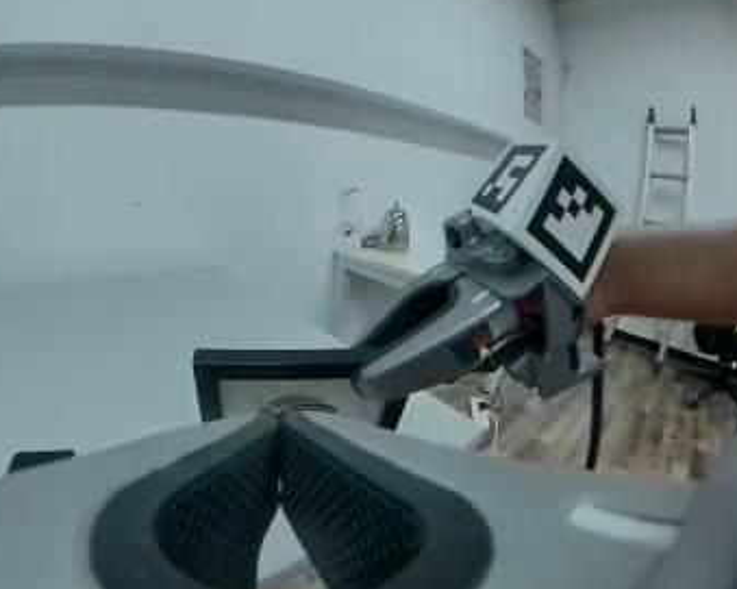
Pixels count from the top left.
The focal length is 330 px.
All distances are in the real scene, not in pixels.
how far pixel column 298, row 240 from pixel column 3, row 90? The distance is about 1.26 m.
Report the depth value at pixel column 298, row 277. Estimated at 1.45 m.
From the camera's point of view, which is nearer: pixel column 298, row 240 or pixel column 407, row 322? Pixel column 407, row 322 is closest.
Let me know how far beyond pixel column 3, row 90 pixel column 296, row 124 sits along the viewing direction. Pixel column 296, row 124 sits 0.74 m further back.
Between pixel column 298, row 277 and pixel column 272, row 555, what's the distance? Approximately 1.25 m.
